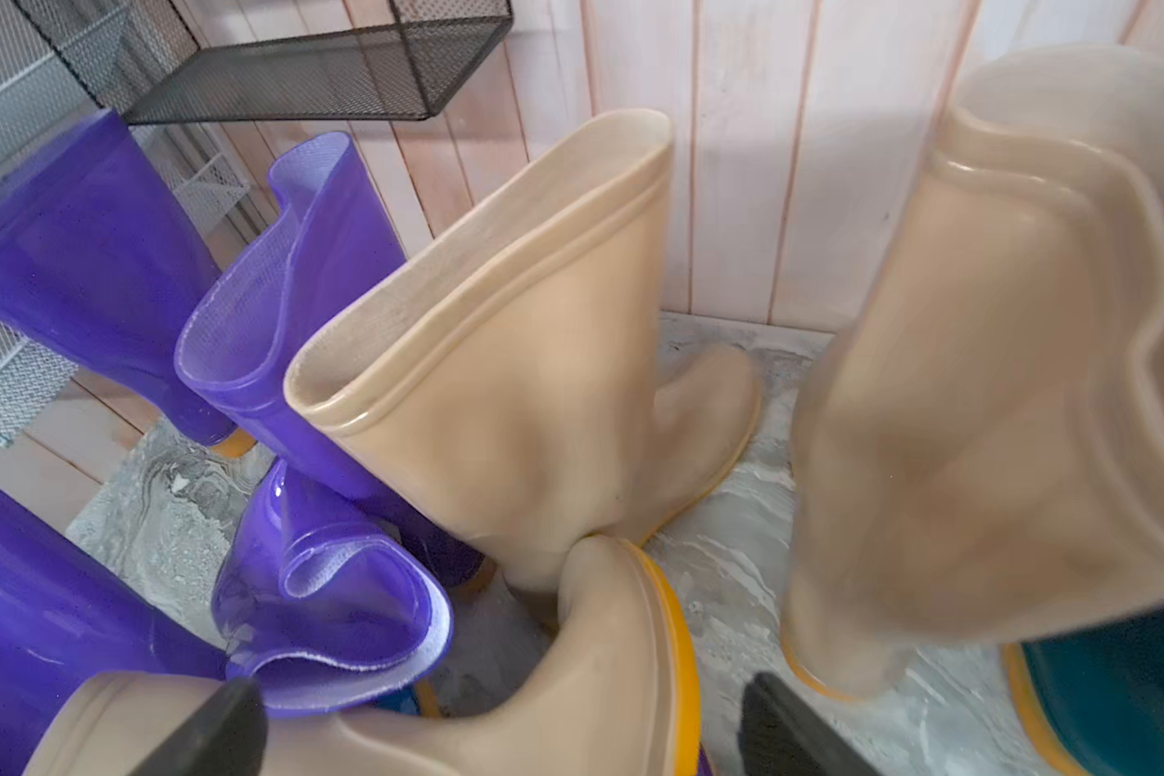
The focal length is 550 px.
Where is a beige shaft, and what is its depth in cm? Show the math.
Location: (1058, 439)
Edges: (937, 141), (1083, 624)
Size in the image = sqrt((1083 - 937)^2 + (624 - 141)^2) = 505 px
Physical size: about 13.5 cm
Distance from the camera = focal length * physical size / size in the image = 550 * 13.5 / 505 = 14.7 cm
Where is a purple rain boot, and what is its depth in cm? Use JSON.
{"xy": [327, 251], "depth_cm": 24.0}
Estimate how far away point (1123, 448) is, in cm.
11.8
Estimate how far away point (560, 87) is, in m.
0.436
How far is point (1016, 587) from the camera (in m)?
0.153
